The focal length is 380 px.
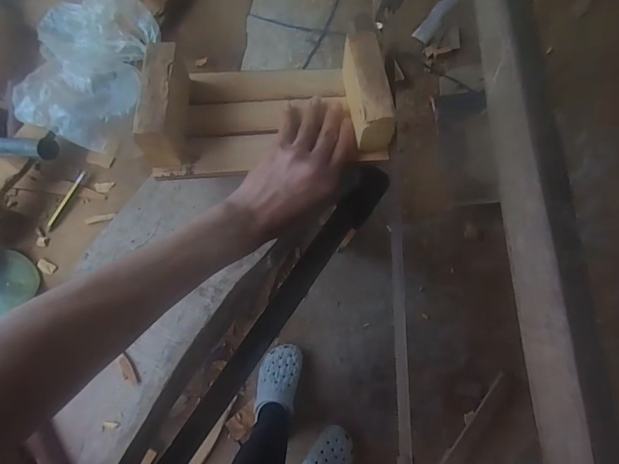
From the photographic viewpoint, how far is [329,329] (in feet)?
3.755

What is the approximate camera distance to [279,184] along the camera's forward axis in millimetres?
367

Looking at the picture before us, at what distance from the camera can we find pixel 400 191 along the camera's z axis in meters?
1.179

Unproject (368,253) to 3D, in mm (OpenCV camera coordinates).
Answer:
(177, 64, 1157)

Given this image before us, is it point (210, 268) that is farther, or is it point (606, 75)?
point (606, 75)

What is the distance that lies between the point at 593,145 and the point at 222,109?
1290mm

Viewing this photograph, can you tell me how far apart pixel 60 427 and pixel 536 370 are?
477 millimetres

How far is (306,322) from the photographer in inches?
45.84

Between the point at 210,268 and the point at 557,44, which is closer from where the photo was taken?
the point at 210,268

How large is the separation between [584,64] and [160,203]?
1391 millimetres

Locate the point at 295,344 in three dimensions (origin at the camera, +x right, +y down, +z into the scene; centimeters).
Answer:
(-4.2, 33.9, 116.0)

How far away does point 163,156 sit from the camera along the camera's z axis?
388 mm

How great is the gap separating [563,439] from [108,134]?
517 mm

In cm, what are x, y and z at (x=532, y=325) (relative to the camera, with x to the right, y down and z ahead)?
(12.1, 5.1, 20.7)

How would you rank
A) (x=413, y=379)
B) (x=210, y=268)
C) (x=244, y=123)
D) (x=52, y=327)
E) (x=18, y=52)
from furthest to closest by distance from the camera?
1. (x=413, y=379)
2. (x=18, y=52)
3. (x=244, y=123)
4. (x=210, y=268)
5. (x=52, y=327)

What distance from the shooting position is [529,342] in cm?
20.8

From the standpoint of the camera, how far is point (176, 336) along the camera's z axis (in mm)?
430

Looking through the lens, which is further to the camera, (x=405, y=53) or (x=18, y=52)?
(x=405, y=53)

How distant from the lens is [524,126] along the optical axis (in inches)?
9.01

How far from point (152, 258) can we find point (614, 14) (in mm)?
1573

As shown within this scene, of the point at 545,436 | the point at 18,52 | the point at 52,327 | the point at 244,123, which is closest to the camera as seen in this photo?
the point at 545,436

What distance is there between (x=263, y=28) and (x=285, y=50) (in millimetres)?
111

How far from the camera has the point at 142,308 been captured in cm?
31.1
